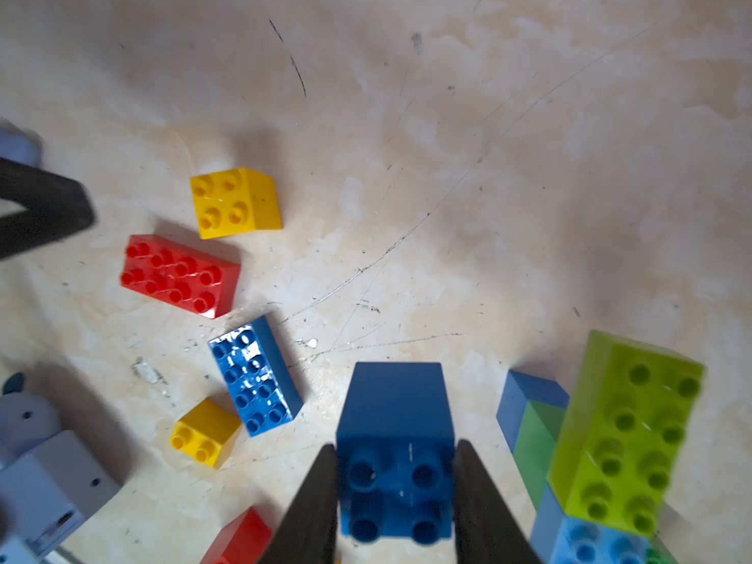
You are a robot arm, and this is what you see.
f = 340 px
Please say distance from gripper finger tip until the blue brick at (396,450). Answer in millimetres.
9
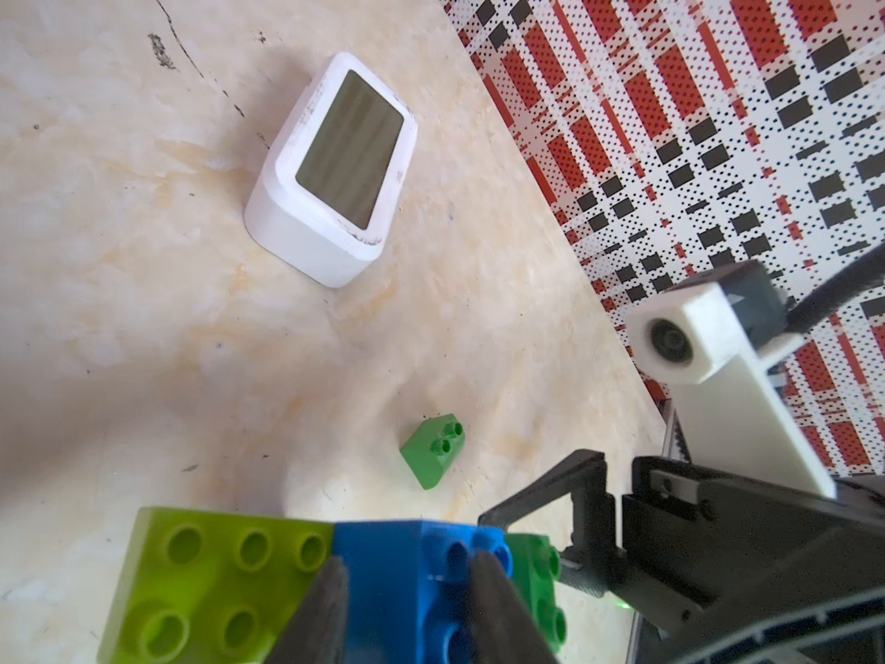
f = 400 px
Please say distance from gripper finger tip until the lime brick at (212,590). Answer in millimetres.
45
